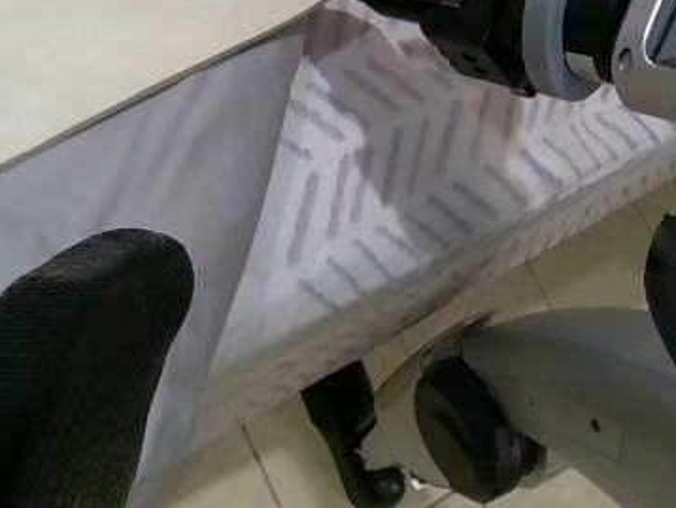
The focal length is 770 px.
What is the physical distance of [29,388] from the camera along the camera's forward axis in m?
0.065

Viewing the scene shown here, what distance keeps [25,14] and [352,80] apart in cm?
14.0

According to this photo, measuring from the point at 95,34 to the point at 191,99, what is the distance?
0.135 feet

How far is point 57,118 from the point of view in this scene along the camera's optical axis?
0.258 m

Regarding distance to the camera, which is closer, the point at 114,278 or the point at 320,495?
the point at 114,278

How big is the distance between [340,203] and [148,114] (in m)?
0.099

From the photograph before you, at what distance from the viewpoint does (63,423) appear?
0.067 metres

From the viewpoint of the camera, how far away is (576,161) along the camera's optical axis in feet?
1.269

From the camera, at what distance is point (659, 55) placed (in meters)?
0.208

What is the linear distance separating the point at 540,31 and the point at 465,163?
136 mm

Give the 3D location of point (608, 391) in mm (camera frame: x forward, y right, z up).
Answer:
(331, 117, -59)

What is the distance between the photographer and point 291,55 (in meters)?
0.312

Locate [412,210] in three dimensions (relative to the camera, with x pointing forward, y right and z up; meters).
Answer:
(0.351, 0.035, 0.020)

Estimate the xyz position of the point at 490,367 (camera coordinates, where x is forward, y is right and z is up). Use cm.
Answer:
(41.5, 8.2, -6.1)

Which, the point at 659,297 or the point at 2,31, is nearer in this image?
the point at 659,297

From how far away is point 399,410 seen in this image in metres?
0.520

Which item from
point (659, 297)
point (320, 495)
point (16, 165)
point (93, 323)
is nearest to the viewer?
point (93, 323)

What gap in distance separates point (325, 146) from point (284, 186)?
27mm

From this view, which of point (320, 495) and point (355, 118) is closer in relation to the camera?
point (355, 118)

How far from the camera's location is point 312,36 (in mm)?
340

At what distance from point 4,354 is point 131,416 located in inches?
0.86

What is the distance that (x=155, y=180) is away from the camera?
0.872ft

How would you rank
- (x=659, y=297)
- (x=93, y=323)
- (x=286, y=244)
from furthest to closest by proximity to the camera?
(x=286, y=244), (x=659, y=297), (x=93, y=323)
